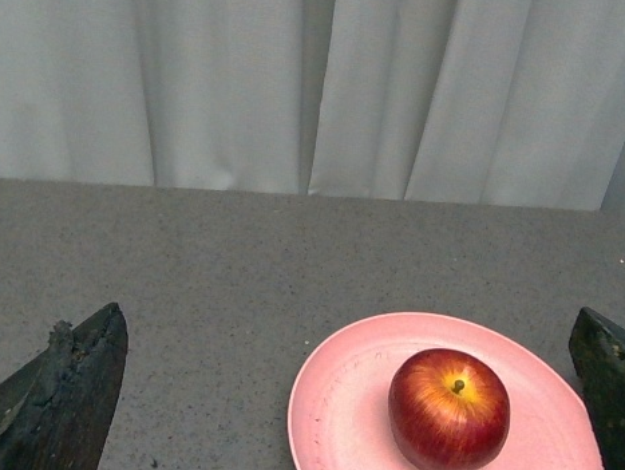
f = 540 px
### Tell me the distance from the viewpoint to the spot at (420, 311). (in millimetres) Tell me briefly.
530 mm, roughly.

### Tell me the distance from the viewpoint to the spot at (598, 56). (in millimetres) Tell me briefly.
605 mm, roughly.

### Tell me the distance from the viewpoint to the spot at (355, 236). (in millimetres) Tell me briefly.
625 mm, roughly.

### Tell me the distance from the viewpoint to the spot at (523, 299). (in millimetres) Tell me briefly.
559 mm, roughly.

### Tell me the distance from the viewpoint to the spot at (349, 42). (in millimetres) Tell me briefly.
575 mm, roughly.

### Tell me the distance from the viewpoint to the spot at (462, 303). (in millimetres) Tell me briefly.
545 mm, roughly.

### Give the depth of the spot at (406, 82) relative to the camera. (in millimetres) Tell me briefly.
Approximately 621 mm.

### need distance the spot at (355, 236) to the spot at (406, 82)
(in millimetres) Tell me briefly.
Straight line: 188 mm.

